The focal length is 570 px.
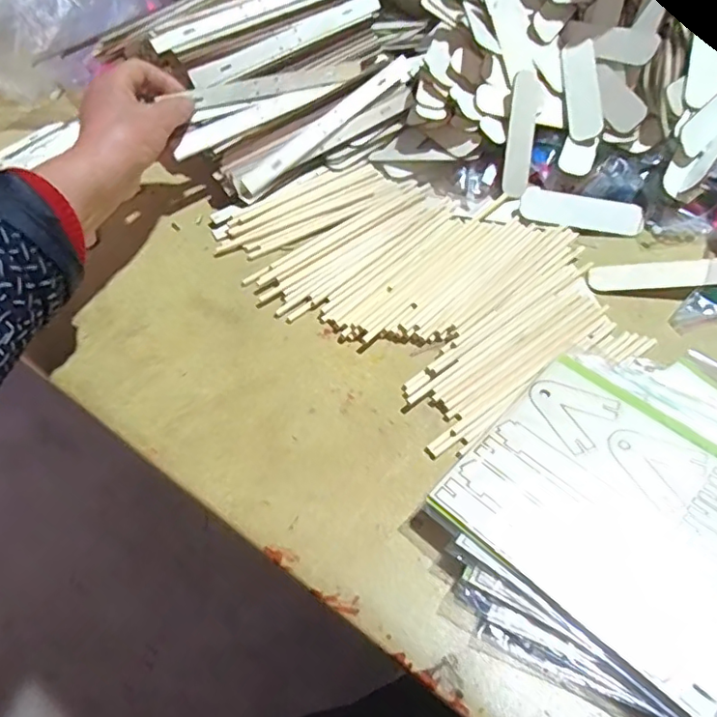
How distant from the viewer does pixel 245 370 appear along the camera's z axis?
0.41 m

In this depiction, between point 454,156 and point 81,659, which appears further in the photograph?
point 81,659

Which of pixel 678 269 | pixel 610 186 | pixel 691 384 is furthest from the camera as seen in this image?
pixel 610 186

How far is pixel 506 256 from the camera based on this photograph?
1.498 feet

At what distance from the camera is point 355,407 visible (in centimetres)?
39.3

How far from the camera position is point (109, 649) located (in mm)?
954

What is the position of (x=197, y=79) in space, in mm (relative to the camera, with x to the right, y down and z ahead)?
(-141, -245, 496)

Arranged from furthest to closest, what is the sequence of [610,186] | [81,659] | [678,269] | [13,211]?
[81,659] → [610,186] → [678,269] → [13,211]

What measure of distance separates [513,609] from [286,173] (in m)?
0.40

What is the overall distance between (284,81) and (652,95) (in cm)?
31.8

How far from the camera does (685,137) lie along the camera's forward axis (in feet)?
1.50

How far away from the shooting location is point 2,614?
991 mm

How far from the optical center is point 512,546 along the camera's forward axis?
30.2cm

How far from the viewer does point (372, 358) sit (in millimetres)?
417

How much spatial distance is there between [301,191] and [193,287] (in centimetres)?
13.7

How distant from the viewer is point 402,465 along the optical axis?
0.36 m

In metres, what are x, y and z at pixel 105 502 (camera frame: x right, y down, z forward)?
(-0.481, 0.275, 1.076)

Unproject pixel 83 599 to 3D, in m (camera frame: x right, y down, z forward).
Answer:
(-0.481, 0.422, 0.989)

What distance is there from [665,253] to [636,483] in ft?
0.76

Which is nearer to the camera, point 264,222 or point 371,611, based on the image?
point 371,611

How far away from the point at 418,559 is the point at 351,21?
19.16 inches

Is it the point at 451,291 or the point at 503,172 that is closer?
the point at 451,291

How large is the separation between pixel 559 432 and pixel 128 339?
0.32 meters
